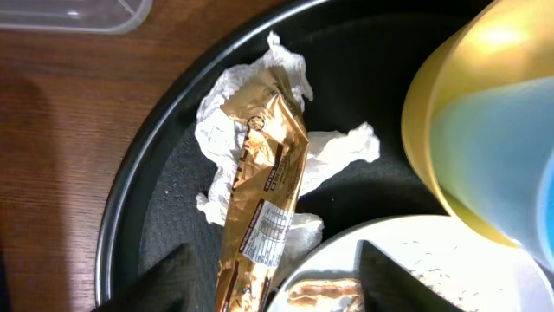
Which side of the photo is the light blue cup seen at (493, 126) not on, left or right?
left
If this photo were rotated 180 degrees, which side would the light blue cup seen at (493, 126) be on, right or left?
left
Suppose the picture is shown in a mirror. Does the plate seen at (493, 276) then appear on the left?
yes
